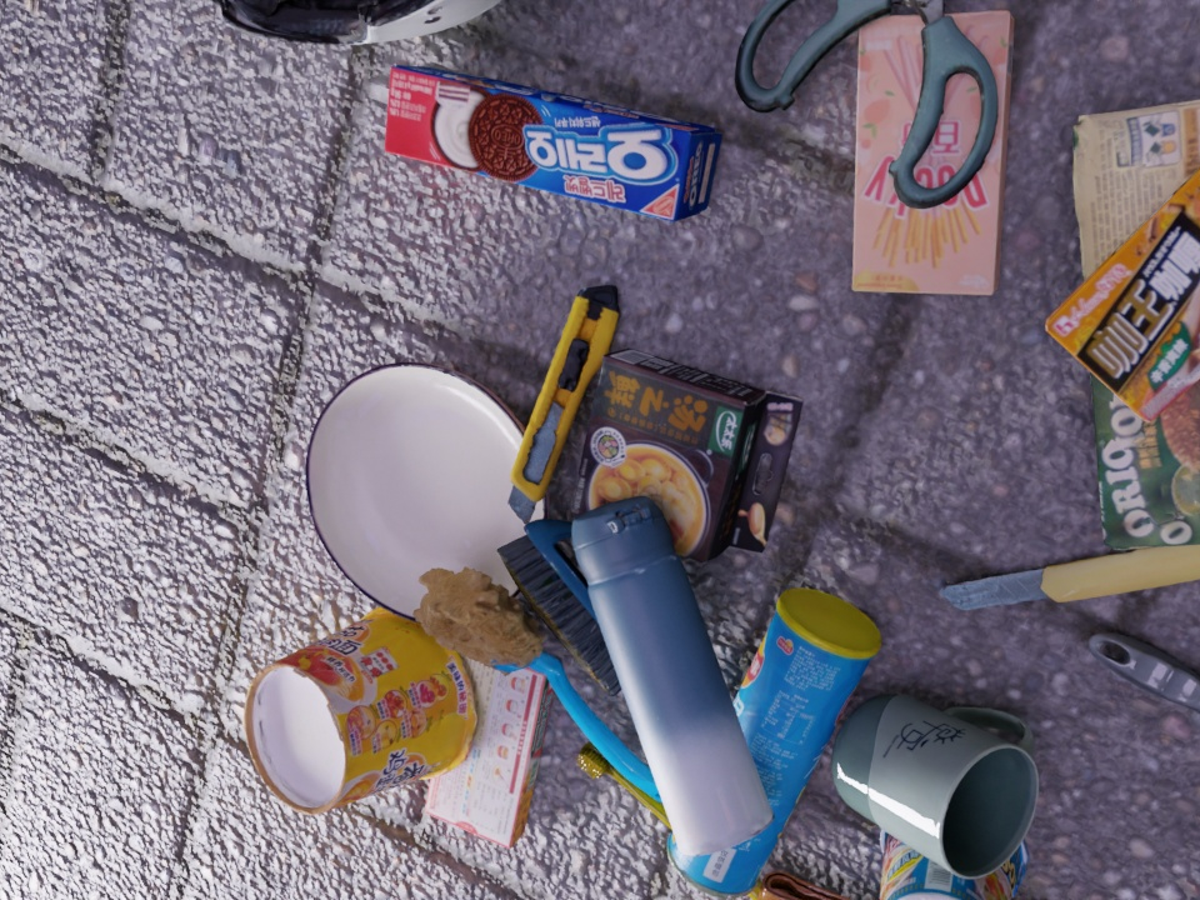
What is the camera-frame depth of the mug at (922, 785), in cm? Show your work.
Edge pixels: (837, 734), (1028, 830)
Real size parallel to the image plane ≈ 13.3 cm
Size in the image = √((1028 - 837)² + (830 - 734)²) = 214 px
Focal length ≈ 1150 px
Distance from the camera = focal length × real size / size in the image = 1150 × 13.3 / 214 = 71.5 cm
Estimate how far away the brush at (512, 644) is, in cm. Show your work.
Edge pixels: (415, 613), (658, 792)
Real size parallel to the image plane ≈ 20.9 cm
Size in the image = √((658 - 415)² + (792 - 613)²) = 302 px
Distance from the camera = focal length × real size / size in the image = 1150 × 20.9 / 302 = 79.6 cm
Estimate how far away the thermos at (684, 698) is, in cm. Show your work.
Edge pixels: (609, 503), (732, 847)
Real size parallel to the image plane ≈ 22.8 cm
Size in the image = √((732 - 609)² + (847 - 503)²) = 365 px
Distance from the camera = focal length × real size / size in the image = 1150 × 22.8 / 365 = 71.8 cm
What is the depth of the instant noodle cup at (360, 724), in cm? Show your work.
Edge pixels: (248, 746), (468, 672)
Real size parallel to the image plane ≈ 16.7 cm
Size in the image = √((468 - 248)² + (746 - 672)²) = 232 px
Distance from the camera = focal length × real size / size in the image = 1150 × 16.7 / 232 = 82.8 cm
